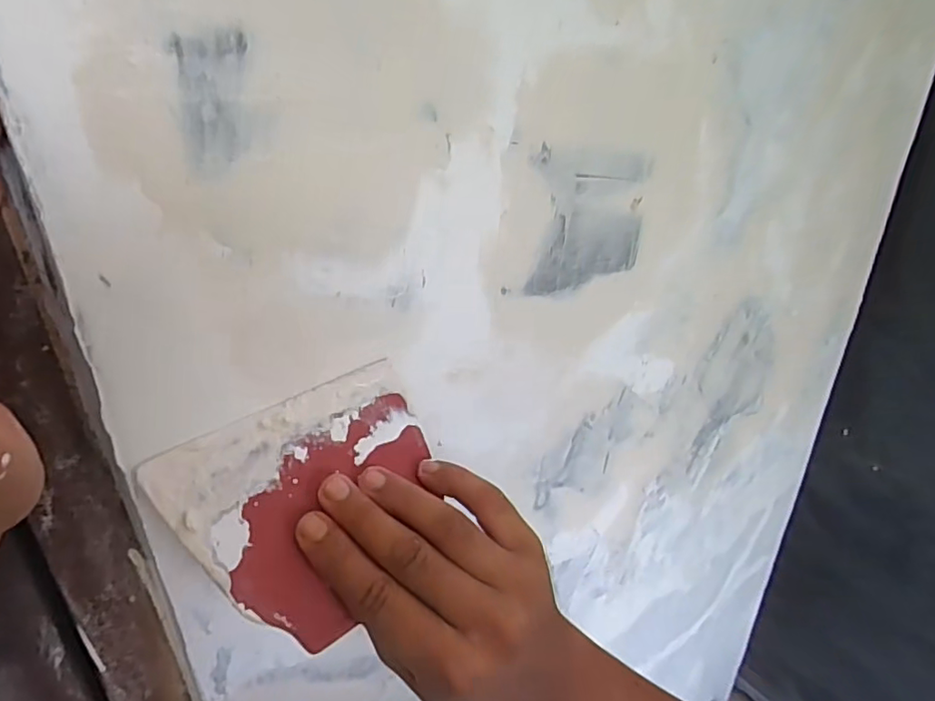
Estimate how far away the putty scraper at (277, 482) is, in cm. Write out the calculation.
Edge pixels: (182, 544), (422, 432)
Physical span ≈ 12.3 cm
Span in the image = √((422 - 182)² + (544 - 432)²) = 265 px
Focal length ≈ 550 px
Depth = focal length · physical span / span in the image = 550 · 12.3 / 265 = 25.5 cm
